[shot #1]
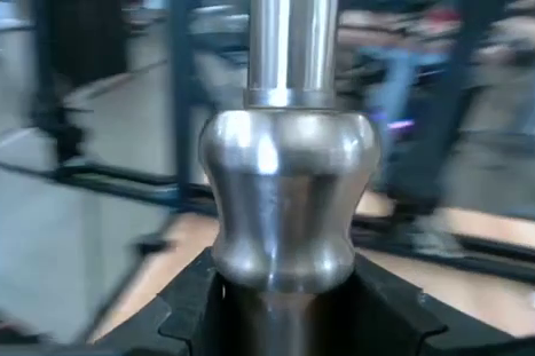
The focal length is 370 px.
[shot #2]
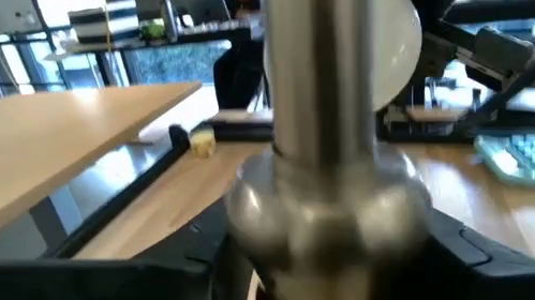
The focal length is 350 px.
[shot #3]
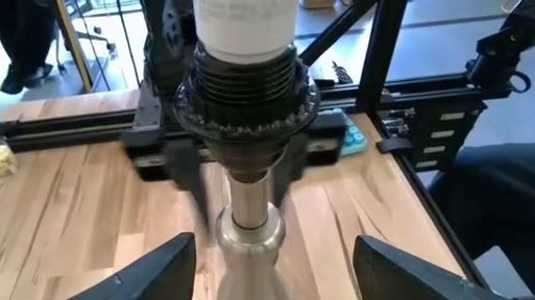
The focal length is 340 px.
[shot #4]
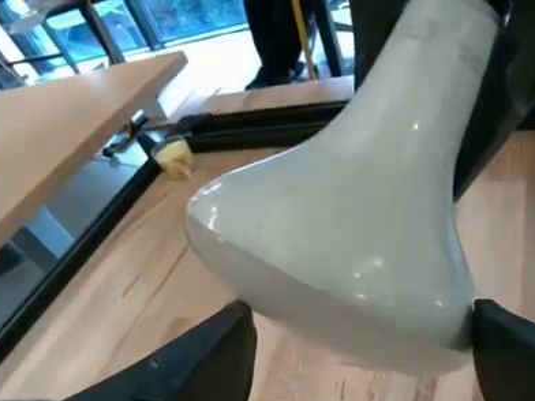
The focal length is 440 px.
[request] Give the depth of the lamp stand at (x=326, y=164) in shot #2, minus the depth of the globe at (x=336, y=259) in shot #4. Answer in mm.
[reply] -30mm.
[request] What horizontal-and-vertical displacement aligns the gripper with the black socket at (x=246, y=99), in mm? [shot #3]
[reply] Left: 5mm; up: 41mm.
